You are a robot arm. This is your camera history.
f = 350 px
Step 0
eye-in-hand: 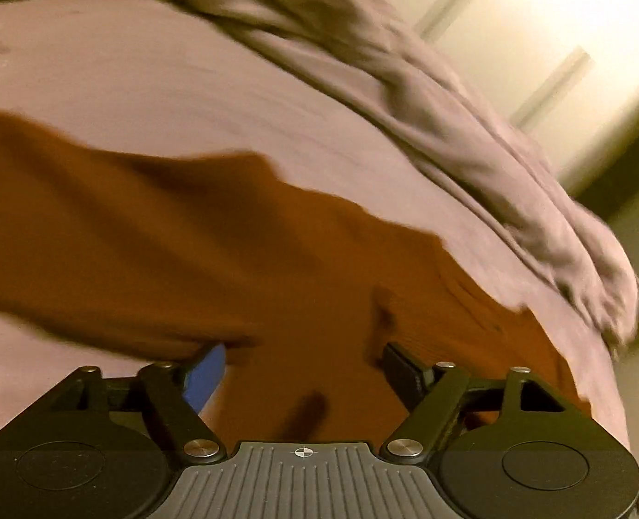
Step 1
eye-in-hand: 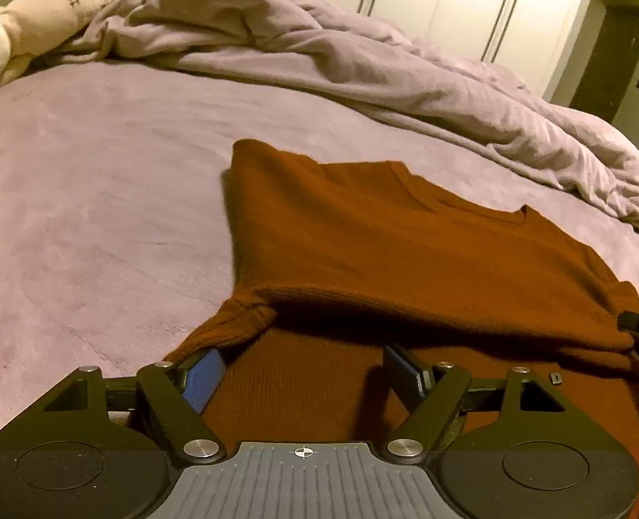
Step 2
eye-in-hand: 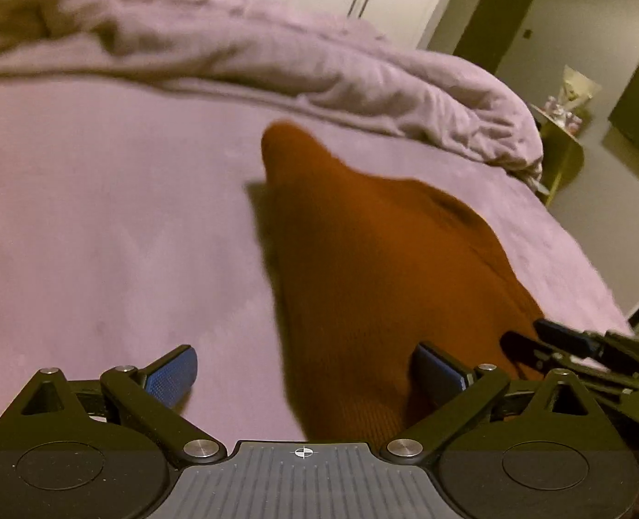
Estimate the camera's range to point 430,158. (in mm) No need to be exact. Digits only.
532
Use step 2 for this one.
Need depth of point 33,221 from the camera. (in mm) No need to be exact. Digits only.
178
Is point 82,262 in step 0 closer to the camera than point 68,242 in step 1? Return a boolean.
true
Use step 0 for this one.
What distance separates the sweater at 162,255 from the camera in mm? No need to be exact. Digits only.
161
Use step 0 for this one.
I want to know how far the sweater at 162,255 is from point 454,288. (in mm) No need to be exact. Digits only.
272
